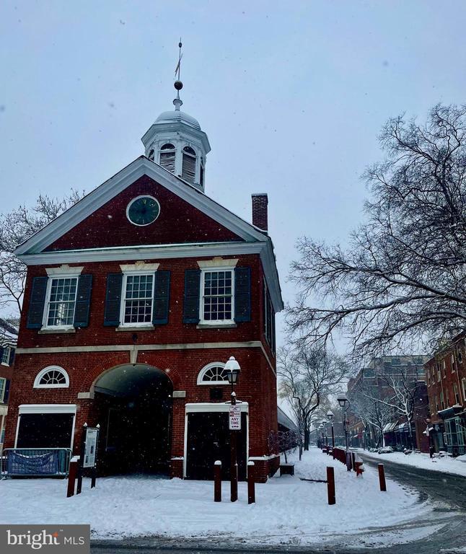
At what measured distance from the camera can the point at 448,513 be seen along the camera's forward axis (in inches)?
443

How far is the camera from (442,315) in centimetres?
1698

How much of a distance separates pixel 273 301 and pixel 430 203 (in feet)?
34.7

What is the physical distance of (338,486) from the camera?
15.4 m

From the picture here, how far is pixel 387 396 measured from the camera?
70062mm

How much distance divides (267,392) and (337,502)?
305 inches

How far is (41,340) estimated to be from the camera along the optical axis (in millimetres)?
18156

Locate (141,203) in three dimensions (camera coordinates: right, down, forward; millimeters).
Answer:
(-3663, -2968, 19453)

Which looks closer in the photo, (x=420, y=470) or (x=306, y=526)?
(x=306, y=526)

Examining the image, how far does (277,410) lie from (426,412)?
3946cm

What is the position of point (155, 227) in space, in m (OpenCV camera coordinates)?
(-3.03, -1.93, 18.97)

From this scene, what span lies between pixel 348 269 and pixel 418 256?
3.13 metres

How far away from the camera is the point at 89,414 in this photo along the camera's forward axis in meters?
17.1

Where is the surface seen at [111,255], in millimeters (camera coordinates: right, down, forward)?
(-4663, -816, 18594)

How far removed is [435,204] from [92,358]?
43.7 feet

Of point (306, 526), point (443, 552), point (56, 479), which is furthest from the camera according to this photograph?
point (56, 479)

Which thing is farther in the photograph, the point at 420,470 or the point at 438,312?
the point at 420,470

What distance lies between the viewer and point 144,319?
17.8 m

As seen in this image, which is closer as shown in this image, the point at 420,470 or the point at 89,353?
the point at 89,353

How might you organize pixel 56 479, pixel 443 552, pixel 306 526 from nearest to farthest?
pixel 443 552, pixel 306 526, pixel 56 479

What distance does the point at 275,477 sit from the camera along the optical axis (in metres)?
19.1

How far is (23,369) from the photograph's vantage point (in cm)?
1791

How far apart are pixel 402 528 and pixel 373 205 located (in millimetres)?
12159
